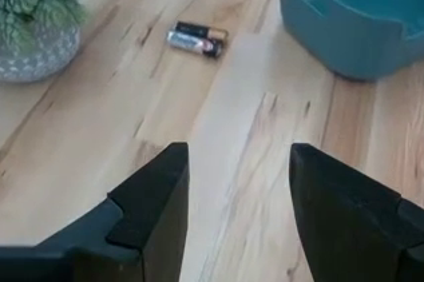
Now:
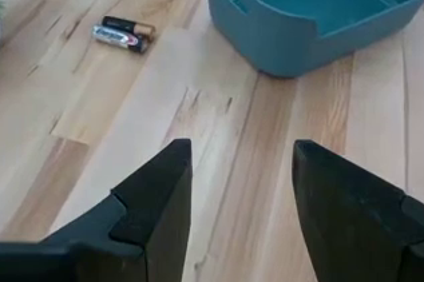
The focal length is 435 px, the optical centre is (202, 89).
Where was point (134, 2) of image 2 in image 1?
[203, 6]
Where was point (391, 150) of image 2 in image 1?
out of view
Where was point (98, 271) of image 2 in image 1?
on the gripper
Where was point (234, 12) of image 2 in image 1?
[311, 15]
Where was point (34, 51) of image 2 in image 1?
[111, 57]
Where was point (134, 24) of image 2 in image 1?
[207, 29]
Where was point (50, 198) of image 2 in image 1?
hidden
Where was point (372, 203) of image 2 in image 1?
on the gripper
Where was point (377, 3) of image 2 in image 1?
out of view
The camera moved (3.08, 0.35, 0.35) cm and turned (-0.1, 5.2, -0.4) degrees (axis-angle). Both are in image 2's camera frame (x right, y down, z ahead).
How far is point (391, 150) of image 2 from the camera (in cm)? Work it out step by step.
In image 1: out of view, so can't triangulate
Depth by eye ≈ 32.0 cm
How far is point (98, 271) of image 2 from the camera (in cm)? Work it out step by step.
In image 1: it moves with the camera, so can't triangulate
Depth by eye ≈ 4.4 cm
